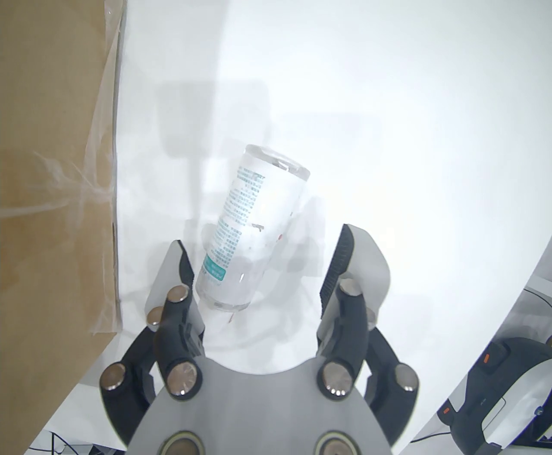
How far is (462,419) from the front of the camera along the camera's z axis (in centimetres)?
93.7
